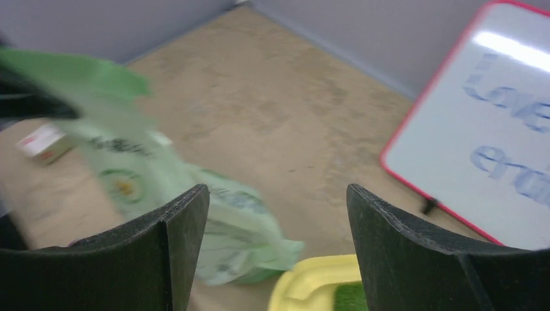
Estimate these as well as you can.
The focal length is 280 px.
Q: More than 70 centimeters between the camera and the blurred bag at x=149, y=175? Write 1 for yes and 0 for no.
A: 0
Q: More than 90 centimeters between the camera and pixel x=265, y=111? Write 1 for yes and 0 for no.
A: 0
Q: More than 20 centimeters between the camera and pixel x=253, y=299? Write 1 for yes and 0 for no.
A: 1
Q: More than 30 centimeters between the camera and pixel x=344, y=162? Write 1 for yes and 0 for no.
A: 1
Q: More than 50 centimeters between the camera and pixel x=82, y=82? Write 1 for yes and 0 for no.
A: 0
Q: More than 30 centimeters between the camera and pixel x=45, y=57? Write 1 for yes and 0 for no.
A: 0
